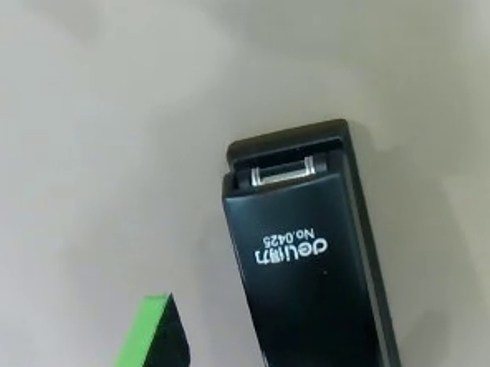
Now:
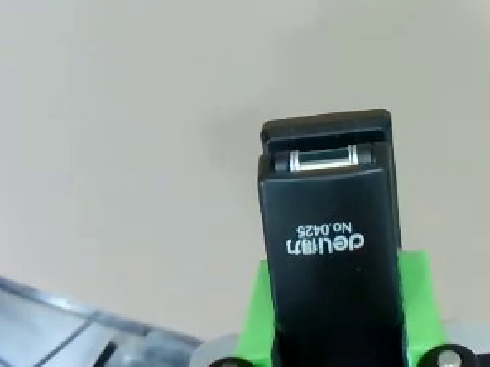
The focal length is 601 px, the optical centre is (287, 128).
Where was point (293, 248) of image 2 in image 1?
moved
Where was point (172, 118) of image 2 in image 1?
out of view
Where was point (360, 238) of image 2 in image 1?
moved
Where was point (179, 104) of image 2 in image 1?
out of view
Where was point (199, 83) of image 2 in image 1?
out of view
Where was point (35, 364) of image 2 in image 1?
out of view
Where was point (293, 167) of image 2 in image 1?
moved
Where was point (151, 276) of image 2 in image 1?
out of view
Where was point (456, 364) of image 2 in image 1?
on the gripper
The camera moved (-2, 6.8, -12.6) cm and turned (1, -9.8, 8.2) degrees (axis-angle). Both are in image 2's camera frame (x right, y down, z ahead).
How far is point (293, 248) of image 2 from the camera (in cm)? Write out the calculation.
Same point in image 1: it moved, so can't triangulate
Depth: about 12.1 cm
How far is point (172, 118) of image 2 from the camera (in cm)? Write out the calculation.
Same point in image 1: out of view, so can't triangulate
Depth: about 32.6 cm
